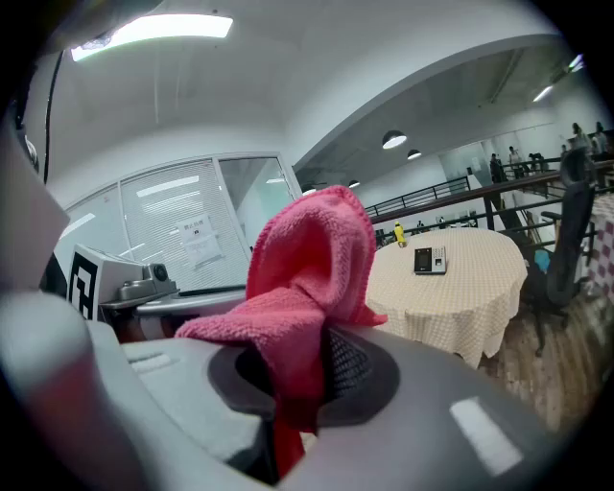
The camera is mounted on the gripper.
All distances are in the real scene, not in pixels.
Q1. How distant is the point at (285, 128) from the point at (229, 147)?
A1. 1.05 m

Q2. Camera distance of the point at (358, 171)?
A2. 6.39 m

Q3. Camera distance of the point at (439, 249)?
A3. 0.57 m

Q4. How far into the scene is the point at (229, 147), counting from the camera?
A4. 1.64 m

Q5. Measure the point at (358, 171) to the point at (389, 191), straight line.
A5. 1.90 m

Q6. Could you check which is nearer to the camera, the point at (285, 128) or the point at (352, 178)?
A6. the point at (285, 128)

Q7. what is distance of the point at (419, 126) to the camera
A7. 3.67 m

